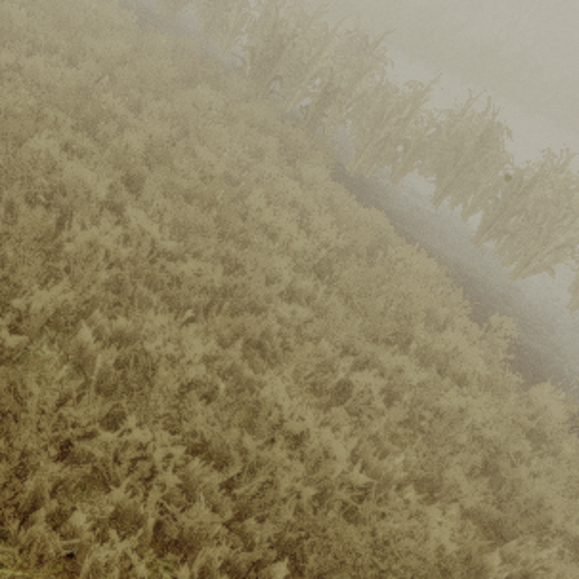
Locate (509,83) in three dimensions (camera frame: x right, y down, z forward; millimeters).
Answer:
(7726, -7562, 23403)

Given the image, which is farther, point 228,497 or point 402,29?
point 402,29

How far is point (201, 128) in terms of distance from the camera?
29.2ft

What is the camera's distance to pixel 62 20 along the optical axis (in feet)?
31.7

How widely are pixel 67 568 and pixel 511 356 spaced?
656cm

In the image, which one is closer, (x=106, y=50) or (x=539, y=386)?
(x=539, y=386)

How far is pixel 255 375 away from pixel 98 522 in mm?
1940

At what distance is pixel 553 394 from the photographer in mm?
7660

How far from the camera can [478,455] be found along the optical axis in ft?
18.9

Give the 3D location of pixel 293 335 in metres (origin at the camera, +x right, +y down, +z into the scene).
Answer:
(-0.01, 0.44, 6.23)

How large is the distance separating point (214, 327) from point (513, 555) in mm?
3060

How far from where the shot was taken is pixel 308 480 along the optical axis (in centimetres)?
501

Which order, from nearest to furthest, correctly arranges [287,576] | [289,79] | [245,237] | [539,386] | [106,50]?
[287,576] → [245,237] → [539,386] → [106,50] → [289,79]

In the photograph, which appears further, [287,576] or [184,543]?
[287,576]

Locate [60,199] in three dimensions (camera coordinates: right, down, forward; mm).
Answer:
(-2372, -929, 5948)

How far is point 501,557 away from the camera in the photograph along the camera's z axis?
553cm

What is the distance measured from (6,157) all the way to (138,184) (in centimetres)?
184

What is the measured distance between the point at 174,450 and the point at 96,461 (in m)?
0.67

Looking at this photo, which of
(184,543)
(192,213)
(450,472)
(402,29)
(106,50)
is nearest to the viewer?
(184,543)

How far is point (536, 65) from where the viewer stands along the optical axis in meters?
24.1

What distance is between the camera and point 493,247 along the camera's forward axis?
11.9 metres

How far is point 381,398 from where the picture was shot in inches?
235

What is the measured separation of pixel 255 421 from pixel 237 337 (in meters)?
1.21
